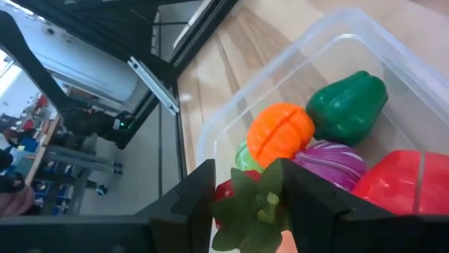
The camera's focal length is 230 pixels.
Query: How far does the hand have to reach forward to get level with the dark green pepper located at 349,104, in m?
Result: 0.047 m from the fingertips.
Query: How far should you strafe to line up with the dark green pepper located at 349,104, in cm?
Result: About 6.9 cm to the right.
